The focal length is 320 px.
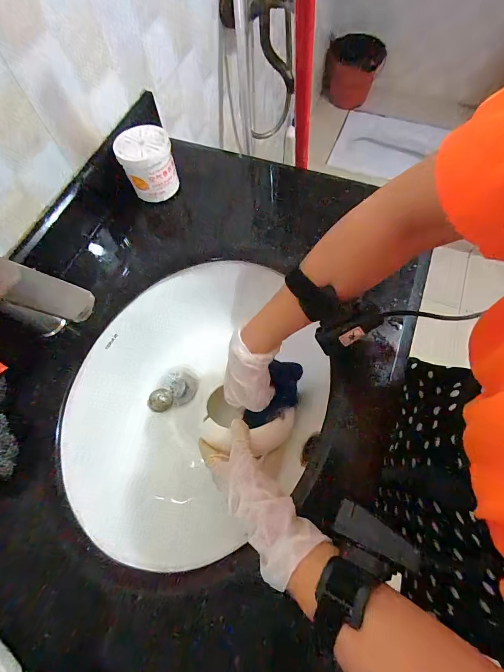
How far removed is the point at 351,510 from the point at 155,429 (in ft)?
1.076

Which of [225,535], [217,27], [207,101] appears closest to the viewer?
[225,535]

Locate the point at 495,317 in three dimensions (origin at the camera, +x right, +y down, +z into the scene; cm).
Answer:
(19.1, -1.5, 25.4)

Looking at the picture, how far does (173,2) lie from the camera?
0.546 metres

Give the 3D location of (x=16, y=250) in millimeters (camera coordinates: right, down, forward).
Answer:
(-305, -112, 421)

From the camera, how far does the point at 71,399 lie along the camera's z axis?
0.430m

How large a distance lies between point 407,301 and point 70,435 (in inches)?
18.74

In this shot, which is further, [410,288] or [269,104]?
[269,104]

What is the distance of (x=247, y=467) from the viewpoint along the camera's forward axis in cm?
34.5

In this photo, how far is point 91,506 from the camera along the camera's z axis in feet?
1.239

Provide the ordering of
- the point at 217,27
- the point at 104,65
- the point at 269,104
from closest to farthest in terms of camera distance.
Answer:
1. the point at 104,65
2. the point at 217,27
3. the point at 269,104

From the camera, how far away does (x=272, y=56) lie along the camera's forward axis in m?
0.770

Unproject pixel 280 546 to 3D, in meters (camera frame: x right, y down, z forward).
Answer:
(0.024, 0.179, 0.277)

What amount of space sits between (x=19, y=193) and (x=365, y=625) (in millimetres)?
557

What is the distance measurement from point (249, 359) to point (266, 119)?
82.1 cm

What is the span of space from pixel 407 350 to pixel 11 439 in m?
0.474

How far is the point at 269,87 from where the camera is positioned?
2.707 feet

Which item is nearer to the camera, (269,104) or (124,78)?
(124,78)

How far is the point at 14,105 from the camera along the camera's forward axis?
35.8 centimetres

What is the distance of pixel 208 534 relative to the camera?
39.8 cm

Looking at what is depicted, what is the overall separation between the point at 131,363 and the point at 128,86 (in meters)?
0.434

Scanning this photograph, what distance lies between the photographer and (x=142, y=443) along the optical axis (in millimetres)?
482
